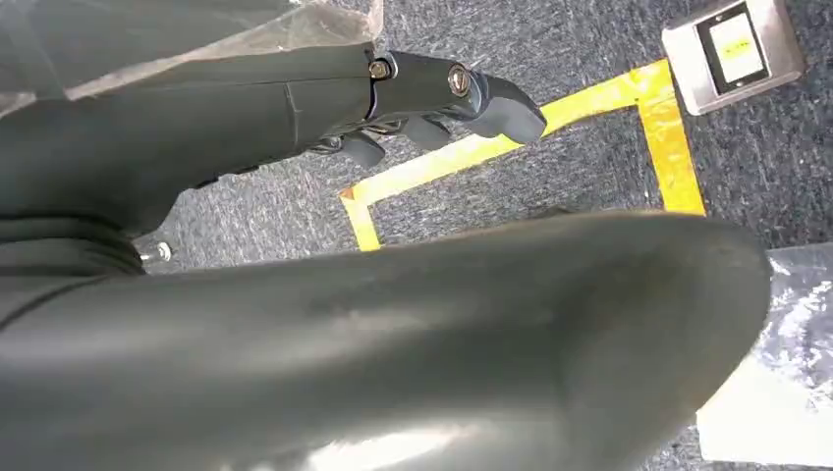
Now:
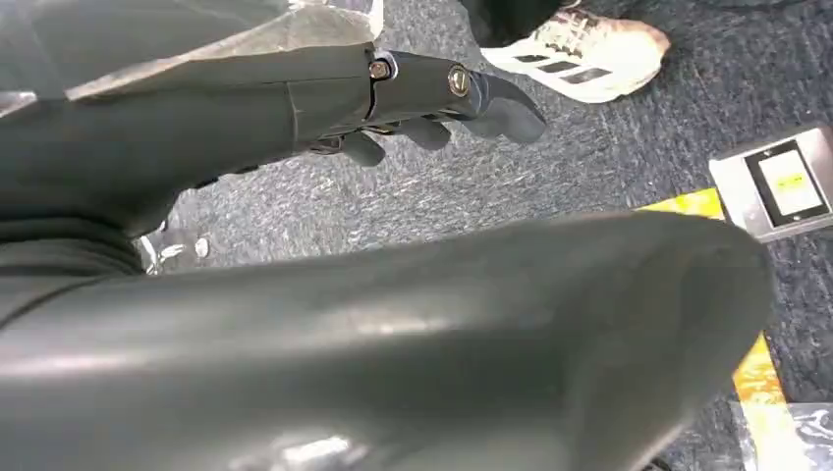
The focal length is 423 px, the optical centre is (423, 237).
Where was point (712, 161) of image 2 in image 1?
[665, 31]
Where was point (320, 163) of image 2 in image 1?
hidden
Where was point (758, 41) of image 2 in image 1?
out of view
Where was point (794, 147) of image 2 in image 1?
[743, 10]
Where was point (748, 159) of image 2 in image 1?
[699, 26]
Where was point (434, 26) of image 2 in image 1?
out of view
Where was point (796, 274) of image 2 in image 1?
[734, 140]
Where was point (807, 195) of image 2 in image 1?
[751, 60]
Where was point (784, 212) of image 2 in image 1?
[728, 79]
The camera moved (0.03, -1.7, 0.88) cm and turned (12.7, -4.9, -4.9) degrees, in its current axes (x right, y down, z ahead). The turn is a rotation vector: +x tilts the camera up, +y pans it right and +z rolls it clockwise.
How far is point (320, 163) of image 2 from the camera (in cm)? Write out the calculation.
In image 1: hidden, so can't triangulate
Depth by eye ≈ 85.0 cm
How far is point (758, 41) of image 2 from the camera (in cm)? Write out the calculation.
In image 1: out of view, so can't triangulate
Depth by eye ≈ 50.7 cm
